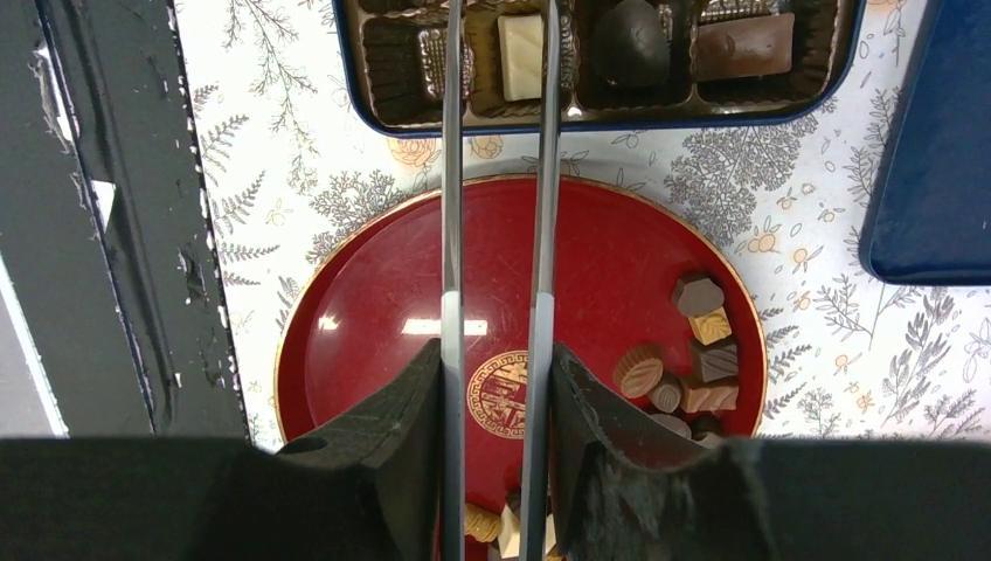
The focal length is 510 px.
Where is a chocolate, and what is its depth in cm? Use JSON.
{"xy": [697, 297], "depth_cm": 29.3}
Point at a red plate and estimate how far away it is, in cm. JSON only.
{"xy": [366, 316], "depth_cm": 30.9}
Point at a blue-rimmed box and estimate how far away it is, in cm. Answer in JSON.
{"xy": [390, 29], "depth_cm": 20.4}
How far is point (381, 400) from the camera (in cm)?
9.5
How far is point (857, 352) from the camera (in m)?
0.333
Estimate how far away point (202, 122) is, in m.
0.265
